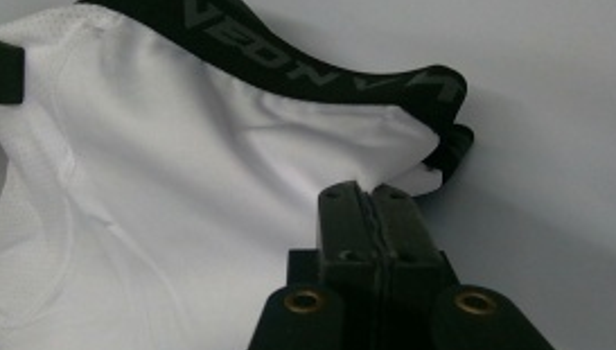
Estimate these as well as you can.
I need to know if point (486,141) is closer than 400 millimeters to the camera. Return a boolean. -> True
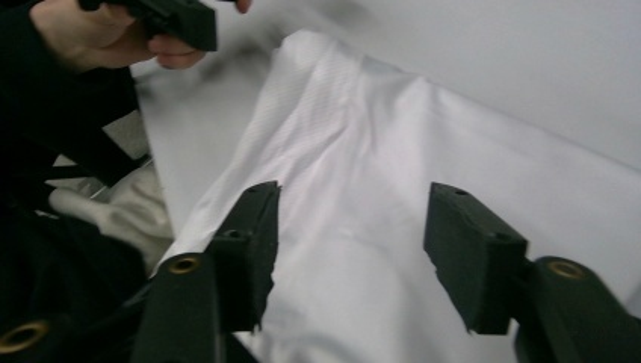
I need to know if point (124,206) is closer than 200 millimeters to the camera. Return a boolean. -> False
